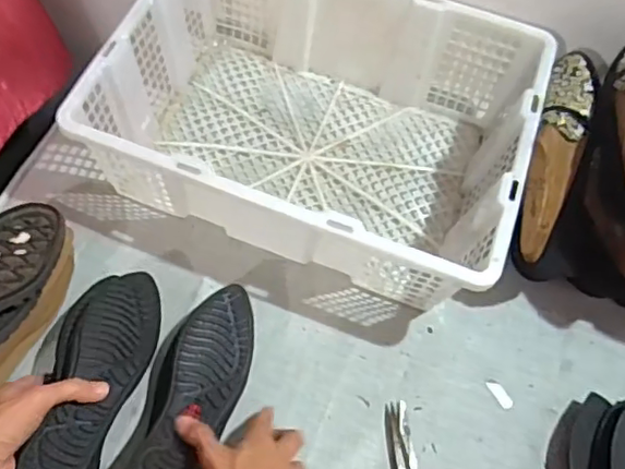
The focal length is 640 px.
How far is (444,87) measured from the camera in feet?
2.829

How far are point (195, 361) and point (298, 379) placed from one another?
0.120 meters

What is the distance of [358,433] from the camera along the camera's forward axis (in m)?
0.679

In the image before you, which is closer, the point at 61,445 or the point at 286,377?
the point at 61,445

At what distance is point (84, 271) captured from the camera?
2.383 ft

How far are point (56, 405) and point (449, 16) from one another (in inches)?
23.89

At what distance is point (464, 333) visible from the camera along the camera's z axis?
2.436ft

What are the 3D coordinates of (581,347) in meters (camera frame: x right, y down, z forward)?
(0.303, 0.127, 0.745)

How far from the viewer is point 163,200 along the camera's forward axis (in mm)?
759

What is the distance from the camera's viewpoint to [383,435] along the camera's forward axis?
0.679m

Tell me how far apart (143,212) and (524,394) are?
1.599 ft

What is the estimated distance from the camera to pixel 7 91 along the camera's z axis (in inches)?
34.70

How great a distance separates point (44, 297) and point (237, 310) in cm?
22.1

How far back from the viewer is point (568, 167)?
685 mm

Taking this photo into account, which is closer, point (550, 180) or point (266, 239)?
point (550, 180)

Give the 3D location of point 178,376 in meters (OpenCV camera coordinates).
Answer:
(-0.135, 0.142, 0.631)

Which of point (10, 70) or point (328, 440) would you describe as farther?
point (10, 70)

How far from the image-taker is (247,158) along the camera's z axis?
2.689ft

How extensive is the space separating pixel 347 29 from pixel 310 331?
392 mm

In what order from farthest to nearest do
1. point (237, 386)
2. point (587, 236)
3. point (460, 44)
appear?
point (460, 44) → point (587, 236) → point (237, 386)

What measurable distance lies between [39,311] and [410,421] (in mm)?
422

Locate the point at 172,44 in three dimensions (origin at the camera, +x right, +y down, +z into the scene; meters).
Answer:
(-0.182, -0.246, 0.808)

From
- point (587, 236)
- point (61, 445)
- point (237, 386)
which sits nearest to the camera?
point (61, 445)
